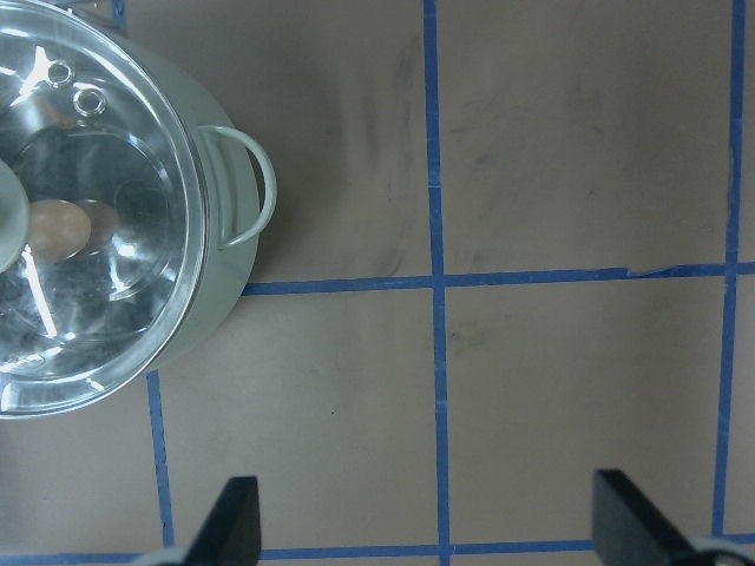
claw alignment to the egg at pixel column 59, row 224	Left by 9.1 inches, then up by 3.1 inches
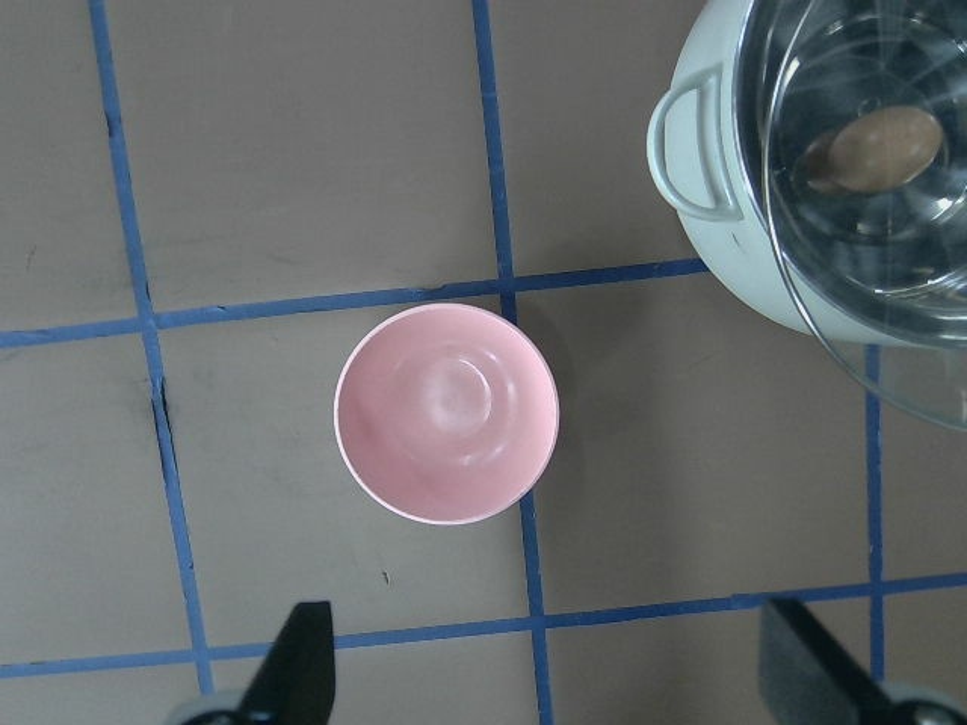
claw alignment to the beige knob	Right by 8.0 inches, then up by 6.0 inches
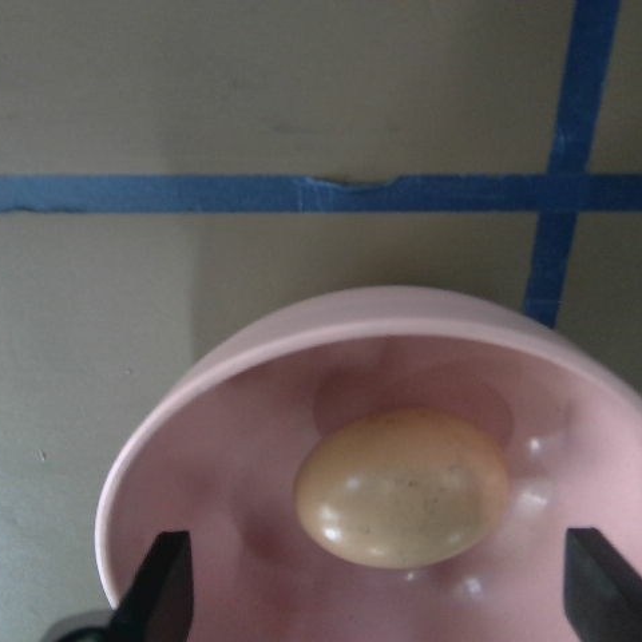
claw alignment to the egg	Right by 0.3 inches, then up by 0.5 inches
